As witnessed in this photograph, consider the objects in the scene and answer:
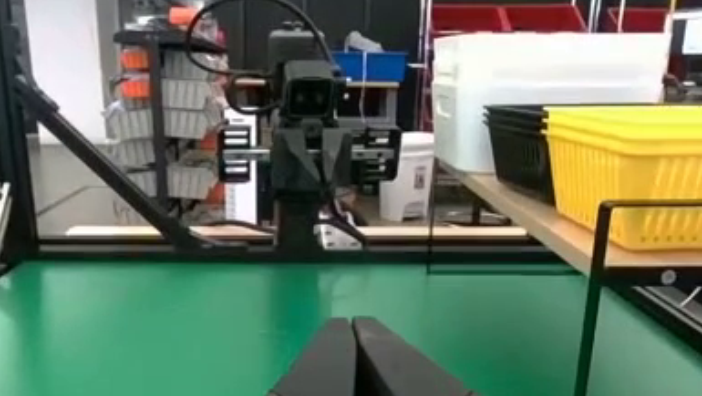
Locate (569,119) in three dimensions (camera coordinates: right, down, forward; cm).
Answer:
(13.8, -4.9, 39.7)

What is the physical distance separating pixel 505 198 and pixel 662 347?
0.219m

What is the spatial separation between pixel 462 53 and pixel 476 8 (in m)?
3.594

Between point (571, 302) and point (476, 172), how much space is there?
0.633 ft

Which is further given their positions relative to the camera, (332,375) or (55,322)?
(55,322)

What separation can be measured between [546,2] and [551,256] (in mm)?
3788

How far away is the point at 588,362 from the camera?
333mm

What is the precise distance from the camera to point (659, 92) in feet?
1.887

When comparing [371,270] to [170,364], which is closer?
[170,364]

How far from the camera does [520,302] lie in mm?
641

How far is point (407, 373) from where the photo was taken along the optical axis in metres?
0.081

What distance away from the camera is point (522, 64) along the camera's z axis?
54.6 cm

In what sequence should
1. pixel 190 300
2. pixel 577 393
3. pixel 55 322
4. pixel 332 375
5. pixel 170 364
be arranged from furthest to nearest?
pixel 190 300
pixel 55 322
pixel 170 364
pixel 577 393
pixel 332 375

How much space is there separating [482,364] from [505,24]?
372.5 cm

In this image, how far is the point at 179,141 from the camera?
2.615m

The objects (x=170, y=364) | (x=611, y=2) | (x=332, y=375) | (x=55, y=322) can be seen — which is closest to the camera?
(x=332, y=375)

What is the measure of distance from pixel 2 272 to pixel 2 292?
0.245 feet

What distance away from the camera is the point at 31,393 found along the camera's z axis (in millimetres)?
415

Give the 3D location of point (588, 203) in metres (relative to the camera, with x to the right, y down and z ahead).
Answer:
(0.145, 0.004, 0.382)

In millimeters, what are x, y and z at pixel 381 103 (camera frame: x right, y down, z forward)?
(191, -614, 3989)

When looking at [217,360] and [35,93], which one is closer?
[217,360]

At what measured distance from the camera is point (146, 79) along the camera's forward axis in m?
2.386

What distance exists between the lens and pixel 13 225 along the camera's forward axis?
683mm
